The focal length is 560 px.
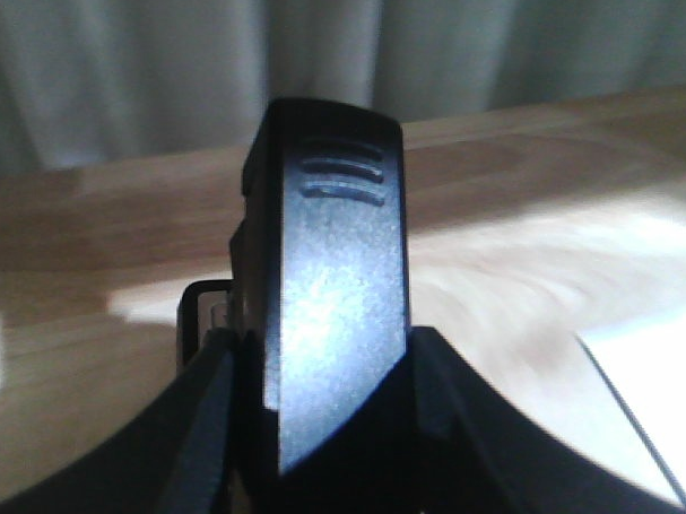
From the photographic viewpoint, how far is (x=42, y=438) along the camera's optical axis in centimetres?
20.7

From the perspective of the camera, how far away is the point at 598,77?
1.501ft

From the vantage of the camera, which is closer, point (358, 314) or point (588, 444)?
point (358, 314)

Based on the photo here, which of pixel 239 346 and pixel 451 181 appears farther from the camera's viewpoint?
pixel 451 181

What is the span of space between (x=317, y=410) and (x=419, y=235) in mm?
201

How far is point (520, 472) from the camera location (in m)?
0.072

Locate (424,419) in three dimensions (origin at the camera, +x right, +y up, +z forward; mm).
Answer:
(15, -30, 104)

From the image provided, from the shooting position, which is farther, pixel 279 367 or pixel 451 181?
pixel 451 181

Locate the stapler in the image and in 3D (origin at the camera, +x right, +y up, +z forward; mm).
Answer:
[333, 297], at (-2, -7, 102)

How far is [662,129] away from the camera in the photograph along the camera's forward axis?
36.6 cm

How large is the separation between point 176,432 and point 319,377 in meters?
0.027

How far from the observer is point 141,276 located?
0.262 m

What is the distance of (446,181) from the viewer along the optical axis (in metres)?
0.317

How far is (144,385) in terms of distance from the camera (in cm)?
22.4

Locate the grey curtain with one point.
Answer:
[114, 61]

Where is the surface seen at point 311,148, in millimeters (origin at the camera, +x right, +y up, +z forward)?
(-6, 21, 107)

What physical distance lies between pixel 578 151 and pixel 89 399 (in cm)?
29.7

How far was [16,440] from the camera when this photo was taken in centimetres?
20.6

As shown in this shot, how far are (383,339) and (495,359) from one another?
152 millimetres
